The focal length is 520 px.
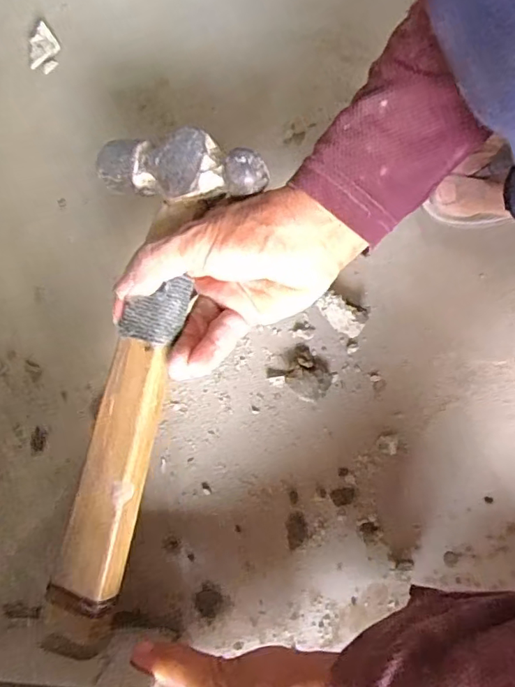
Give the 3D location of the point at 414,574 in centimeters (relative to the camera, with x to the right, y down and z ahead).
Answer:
(11.2, 16.4, 36.9)

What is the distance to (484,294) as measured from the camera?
41.3cm

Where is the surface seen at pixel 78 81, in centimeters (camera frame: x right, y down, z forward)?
(-15.6, -22.9, 45.4)

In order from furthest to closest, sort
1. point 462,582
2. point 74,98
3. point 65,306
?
point 74,98
point 65,306
point 462,582

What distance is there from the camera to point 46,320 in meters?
0.408

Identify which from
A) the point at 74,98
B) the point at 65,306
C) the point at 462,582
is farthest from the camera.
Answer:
the point at 74,98

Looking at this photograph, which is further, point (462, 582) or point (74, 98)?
point (74, 98)

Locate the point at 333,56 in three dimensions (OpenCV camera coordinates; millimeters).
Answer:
(66, -249, 451)

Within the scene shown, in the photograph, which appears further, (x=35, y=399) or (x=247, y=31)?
(x=247, y=31)

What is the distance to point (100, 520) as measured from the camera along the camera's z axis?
0.299m

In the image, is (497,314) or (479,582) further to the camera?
(497,314)

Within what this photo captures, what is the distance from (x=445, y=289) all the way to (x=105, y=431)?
0.279m

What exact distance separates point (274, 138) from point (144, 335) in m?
0.233

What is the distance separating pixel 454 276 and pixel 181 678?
338mm

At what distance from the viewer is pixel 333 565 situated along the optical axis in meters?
0.371

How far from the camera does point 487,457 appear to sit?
0.383m

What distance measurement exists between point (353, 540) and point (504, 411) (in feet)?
0.488

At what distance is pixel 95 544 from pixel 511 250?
1.221 feet

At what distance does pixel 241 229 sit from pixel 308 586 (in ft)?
0.838

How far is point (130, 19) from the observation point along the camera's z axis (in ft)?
1.515

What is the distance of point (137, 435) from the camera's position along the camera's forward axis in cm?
30.1

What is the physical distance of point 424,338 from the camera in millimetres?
405

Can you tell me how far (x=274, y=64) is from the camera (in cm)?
45.0
